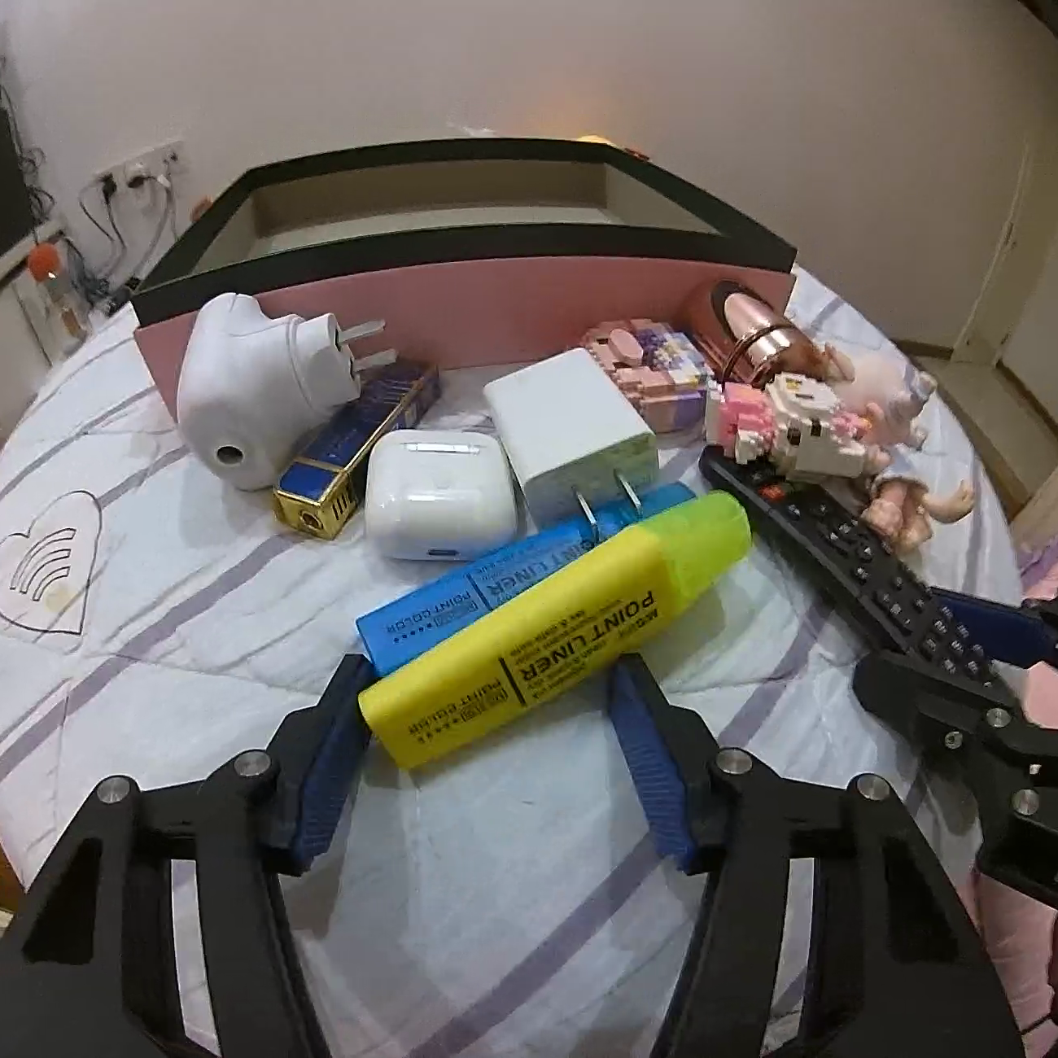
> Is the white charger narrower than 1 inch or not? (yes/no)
No.
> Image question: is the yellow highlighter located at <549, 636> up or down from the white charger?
down
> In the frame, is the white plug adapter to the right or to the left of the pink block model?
left
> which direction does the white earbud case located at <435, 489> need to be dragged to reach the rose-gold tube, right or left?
right
